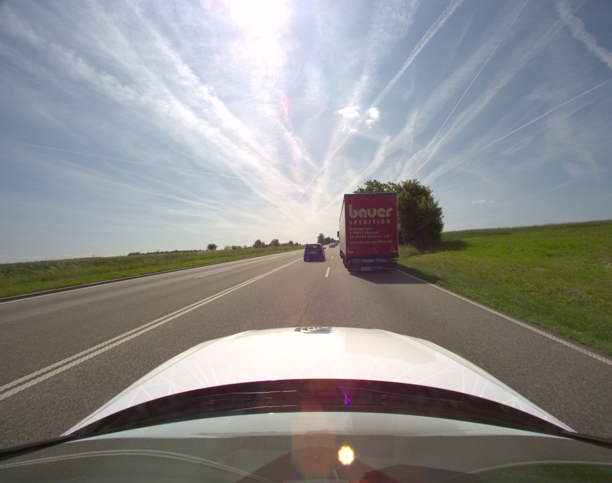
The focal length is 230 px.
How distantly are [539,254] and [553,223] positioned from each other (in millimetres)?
36556

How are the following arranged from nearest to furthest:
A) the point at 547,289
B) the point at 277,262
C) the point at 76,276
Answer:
1. the point at 547,289
2. the point at 76,276
3. the point at 277,262

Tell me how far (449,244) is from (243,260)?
735 inches

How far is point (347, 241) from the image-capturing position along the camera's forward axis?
11.0m

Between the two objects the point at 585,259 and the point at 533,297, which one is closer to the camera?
the point at 533,297

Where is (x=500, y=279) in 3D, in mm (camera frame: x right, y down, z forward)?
(6850, 1412, 8241)

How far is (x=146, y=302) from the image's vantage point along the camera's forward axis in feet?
21.1

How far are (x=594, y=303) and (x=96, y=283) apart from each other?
16195 mm

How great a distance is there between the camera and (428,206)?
20.2 meters

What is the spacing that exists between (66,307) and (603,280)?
1510cm

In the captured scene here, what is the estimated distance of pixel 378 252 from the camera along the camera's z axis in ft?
36.2

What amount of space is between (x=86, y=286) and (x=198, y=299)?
21.3ft

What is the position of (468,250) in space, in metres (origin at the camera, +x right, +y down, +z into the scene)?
(10.89, 0.71, 15.74)

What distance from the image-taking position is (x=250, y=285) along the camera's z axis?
8.77m

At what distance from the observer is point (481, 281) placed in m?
7.87

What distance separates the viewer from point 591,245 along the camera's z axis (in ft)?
38.4

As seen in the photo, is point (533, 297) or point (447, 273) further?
point (447, 273)

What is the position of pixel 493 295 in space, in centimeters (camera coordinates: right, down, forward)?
(486, 144, 609)

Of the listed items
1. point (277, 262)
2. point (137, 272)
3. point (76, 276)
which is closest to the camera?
point (76, 276)

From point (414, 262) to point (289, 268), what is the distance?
819 cm

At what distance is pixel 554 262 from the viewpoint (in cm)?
1007

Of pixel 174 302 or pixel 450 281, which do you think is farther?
pixel 450 281

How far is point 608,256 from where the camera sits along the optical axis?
10.0m
